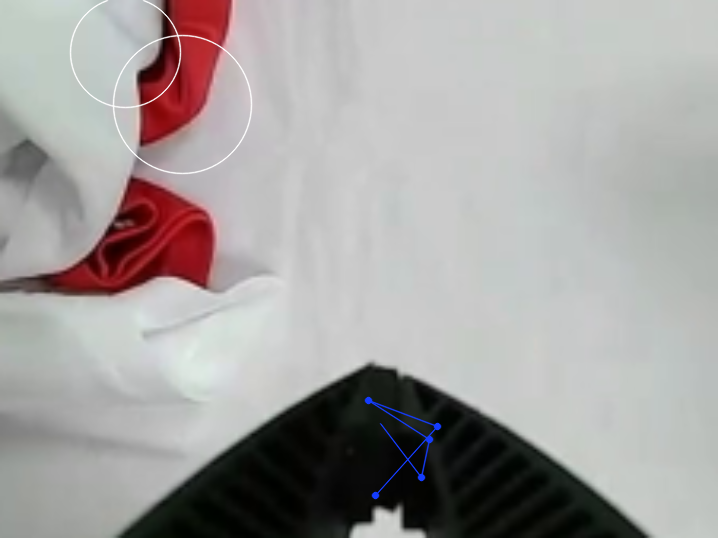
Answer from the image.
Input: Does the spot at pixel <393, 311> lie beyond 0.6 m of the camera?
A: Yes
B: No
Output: B
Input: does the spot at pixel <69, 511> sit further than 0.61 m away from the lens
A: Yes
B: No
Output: B
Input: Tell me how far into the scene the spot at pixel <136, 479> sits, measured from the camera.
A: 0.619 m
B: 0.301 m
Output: B
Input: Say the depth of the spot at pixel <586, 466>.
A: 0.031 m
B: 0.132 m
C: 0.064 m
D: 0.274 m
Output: D
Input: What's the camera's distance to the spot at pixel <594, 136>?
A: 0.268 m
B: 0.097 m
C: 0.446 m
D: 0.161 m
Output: A
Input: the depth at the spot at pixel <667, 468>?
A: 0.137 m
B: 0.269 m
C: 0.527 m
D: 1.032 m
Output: B
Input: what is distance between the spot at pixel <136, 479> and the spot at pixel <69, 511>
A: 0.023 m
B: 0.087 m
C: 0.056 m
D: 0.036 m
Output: A
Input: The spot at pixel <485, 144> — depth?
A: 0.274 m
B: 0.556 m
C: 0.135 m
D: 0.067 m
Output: A
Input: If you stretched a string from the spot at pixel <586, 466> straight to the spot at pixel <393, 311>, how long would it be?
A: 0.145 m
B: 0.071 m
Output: B
